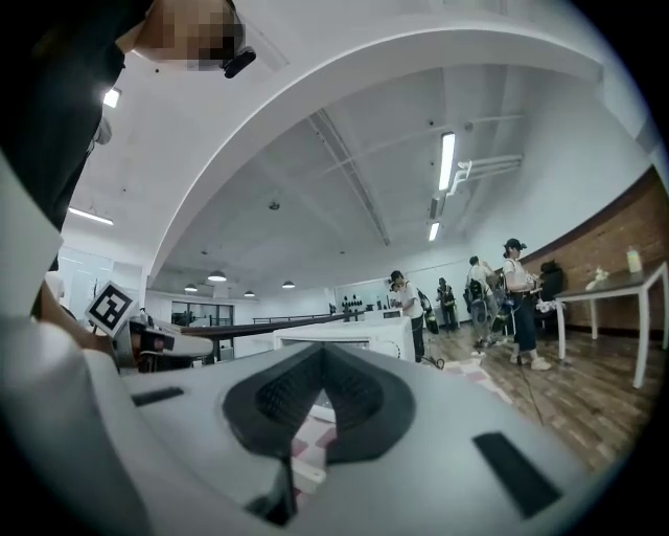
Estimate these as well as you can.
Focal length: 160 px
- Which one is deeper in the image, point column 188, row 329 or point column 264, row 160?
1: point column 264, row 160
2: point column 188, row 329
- 1
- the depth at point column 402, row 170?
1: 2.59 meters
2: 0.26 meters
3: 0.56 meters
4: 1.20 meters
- 1
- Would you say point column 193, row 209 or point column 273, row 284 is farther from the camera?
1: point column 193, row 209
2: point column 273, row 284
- 2
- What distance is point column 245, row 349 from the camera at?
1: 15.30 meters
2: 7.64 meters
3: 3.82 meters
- 2
